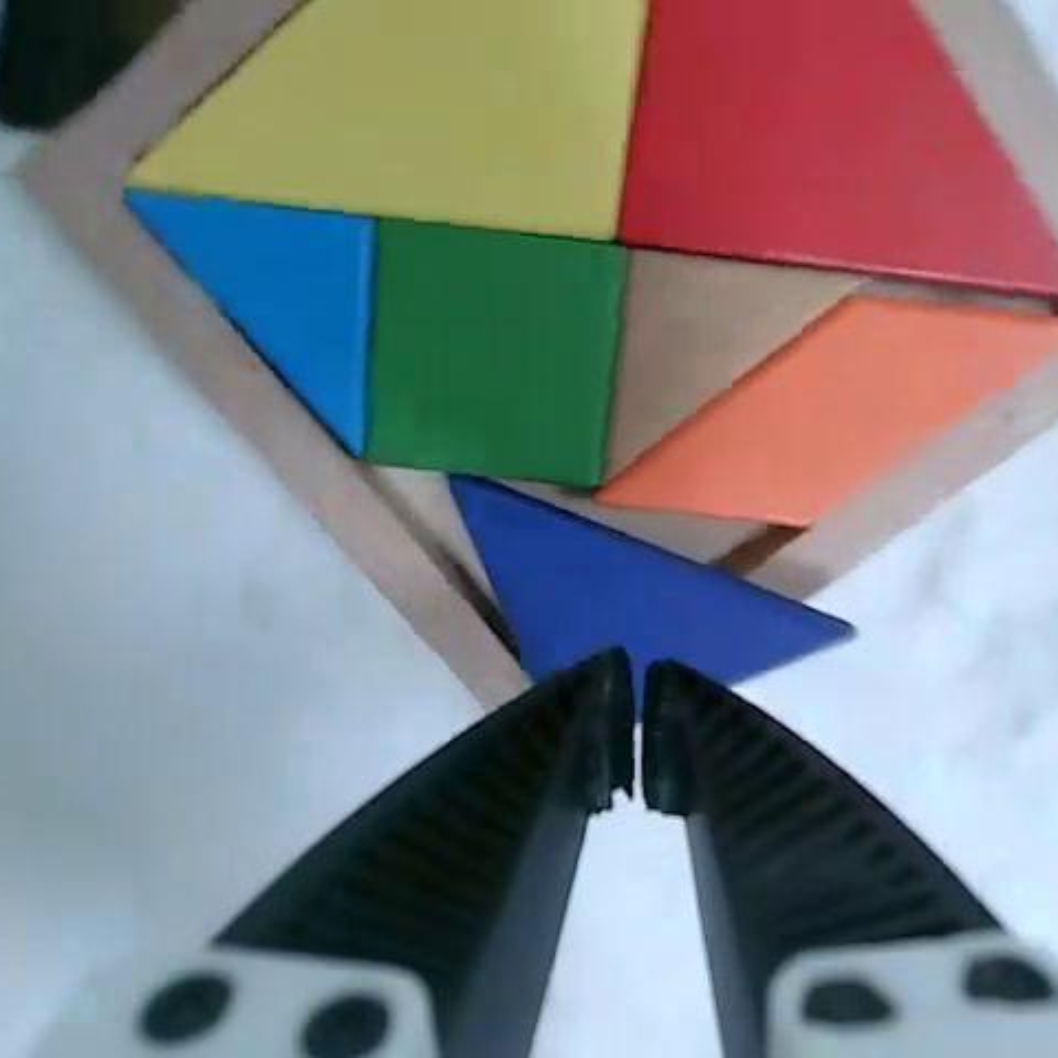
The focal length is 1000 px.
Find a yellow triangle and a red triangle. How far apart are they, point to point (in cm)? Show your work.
Yellow triangle: at (422, 109), depth ≈ 14.5 cm
Red triangle: at (816, 133), depth ≈ 15.1 cm
Gap in the image plane ≈ 5.8 cm
Depth gap = 15.1 - 14.5 = 0.6 cm
Total distance = √(gap in the image plane² + depth gap²) = √(5.8² + 0.6²) = 5.8 cm
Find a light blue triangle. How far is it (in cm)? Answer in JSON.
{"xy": [276, 278], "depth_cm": 15.2}
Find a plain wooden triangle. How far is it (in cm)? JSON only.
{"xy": [708, 329], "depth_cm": 15.6}
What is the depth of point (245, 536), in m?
0.172
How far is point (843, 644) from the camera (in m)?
0.177
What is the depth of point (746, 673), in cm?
16.9
